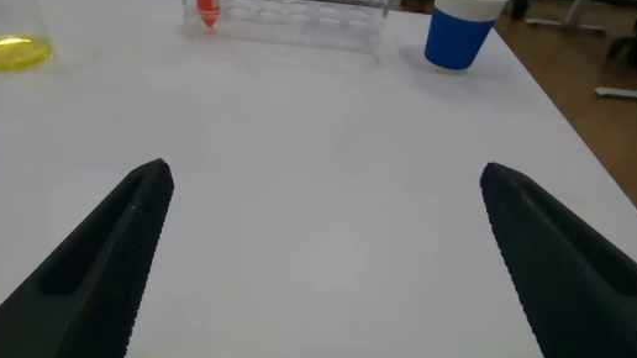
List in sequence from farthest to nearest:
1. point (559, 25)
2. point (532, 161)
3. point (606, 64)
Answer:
point (559, 25) > point (606, 64) > point (532, 161)

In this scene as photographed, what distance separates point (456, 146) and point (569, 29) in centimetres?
308.7

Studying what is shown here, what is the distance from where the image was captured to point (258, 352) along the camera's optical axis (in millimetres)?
218

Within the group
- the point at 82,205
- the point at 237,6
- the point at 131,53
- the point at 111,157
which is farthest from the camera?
the point at 237,6

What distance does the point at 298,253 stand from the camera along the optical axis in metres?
0.271

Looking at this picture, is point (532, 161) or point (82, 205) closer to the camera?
point (82, 205)

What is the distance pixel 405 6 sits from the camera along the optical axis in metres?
2.799

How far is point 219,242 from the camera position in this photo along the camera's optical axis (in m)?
0.268

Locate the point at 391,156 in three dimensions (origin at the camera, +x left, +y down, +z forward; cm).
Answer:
(-6.5, -2.0, 36.5)

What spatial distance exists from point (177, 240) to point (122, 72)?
24.1cm

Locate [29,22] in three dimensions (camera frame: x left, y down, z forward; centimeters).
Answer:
(28.5, -15.4, 38.1)

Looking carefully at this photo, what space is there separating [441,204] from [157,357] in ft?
0.761

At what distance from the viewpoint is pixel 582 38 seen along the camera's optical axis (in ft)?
8.991

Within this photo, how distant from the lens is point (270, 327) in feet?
0.753

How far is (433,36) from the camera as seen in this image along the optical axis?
1.591 ft

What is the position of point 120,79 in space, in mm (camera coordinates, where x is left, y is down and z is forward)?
(203, -102, 402)

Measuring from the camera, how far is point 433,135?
0.397 meters

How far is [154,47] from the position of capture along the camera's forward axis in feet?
1.517

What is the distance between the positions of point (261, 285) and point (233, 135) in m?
0.158

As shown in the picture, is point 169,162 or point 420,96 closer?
point 169,162

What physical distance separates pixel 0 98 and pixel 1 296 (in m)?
0.228

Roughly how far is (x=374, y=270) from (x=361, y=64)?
11.66 inches
